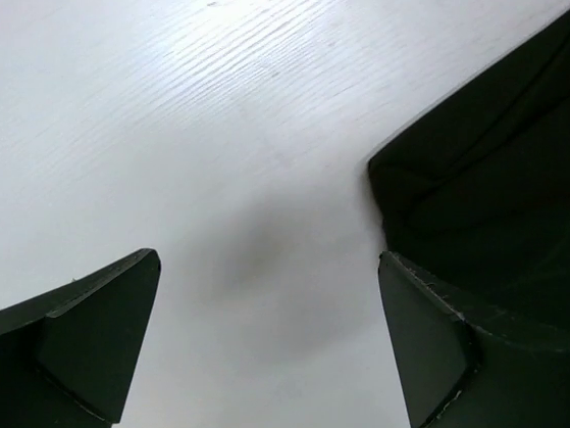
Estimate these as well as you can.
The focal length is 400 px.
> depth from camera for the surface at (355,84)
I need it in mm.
Roughly 269 millimetres from the viewpoint.
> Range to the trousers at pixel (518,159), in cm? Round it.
Depth: 27 centimetres.
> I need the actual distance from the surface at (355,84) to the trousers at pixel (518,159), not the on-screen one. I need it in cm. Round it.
Around 12 centimetres, point to point.
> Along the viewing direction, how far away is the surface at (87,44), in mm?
Somewhere near 255 millimetres.
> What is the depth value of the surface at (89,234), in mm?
288 millimetres, roughly.
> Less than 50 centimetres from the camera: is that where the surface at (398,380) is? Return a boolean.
true
